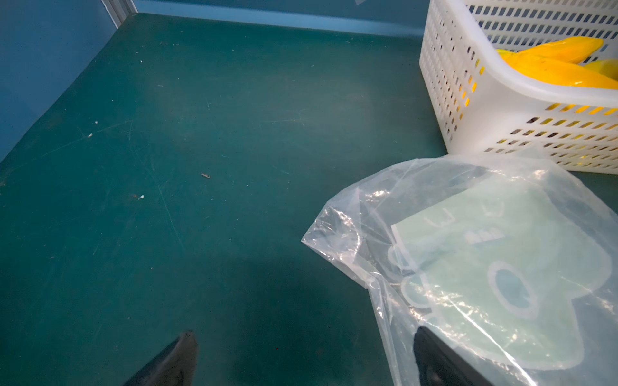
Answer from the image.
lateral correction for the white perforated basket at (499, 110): 14.8cm to the right
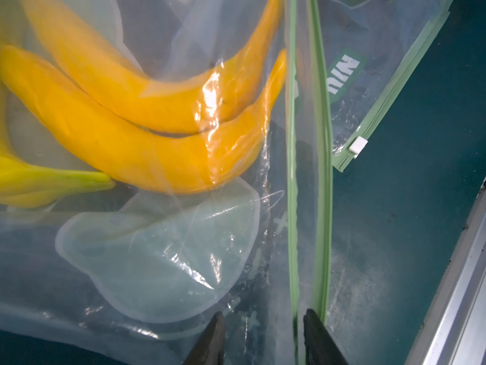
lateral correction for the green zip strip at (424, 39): 19.0cm to the right
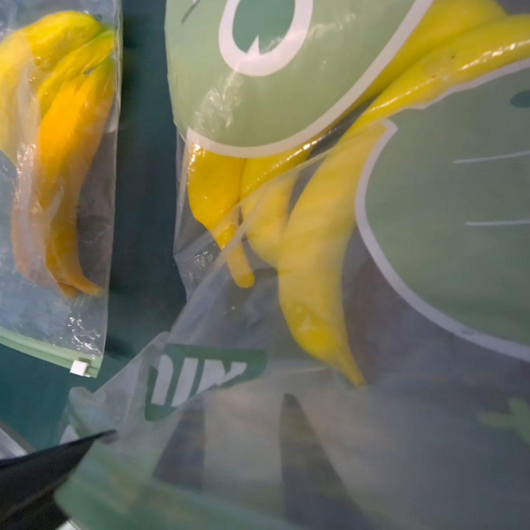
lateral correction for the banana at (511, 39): 10.3cm to the right
